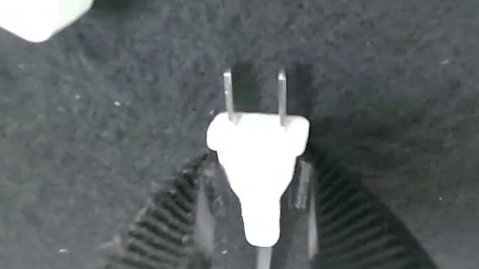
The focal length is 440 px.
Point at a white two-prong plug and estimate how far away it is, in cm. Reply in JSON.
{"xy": [258, 146], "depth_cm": 11.1}
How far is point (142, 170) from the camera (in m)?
0.129
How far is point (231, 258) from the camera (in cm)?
14.5
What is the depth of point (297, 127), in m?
0.112
